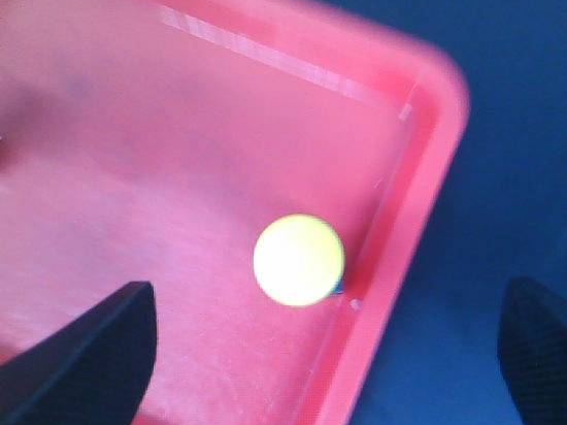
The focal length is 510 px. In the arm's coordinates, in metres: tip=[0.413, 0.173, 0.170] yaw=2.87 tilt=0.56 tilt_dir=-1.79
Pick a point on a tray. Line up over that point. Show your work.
Tray: pixel (189, 103)
Going straight down, the gripper lands at: (332, 301)
Offset right in the picture: about -0.096 m
Offset up in the picture: about 0.125 m
Picture right, in the arm's axes = (cos(yaw), sin(yaw)) = (cos(2.87), sin(2.87)) = (-0.963, 0.268)
Picture up, in the arm's axes = (-sin(yaw), cos(yaw)) = (-0.268, -0.963)
Move = offset right * picture right + offset up * picture up = -0.096 * (-0.963, 0.268) + 0.125 * (-0.268, -0.963) = (0.059, -0.146) m
Goal = tip + move = (0.413, 0.173) + (0.059, -0.146) = (0.472, 0.027) m
Length of the move = sqrt(0.059^2 + (-0.146)^2) = 0.157 m
Lined up already (within 0.02 m)? 0.157 >= 0.02, so no
